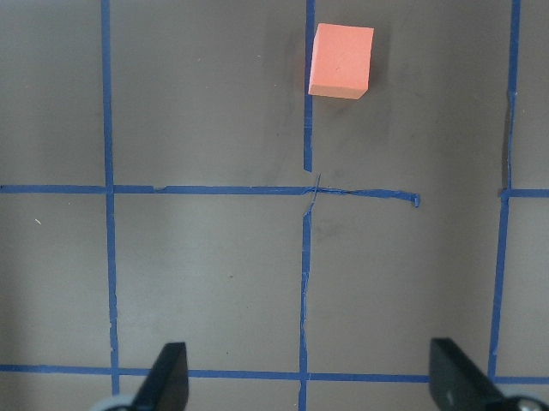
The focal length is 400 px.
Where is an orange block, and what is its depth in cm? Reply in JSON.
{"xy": [341, 47], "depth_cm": 41.1}
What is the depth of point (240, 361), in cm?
51.3
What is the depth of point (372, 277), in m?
0.50
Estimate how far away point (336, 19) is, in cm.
46.5
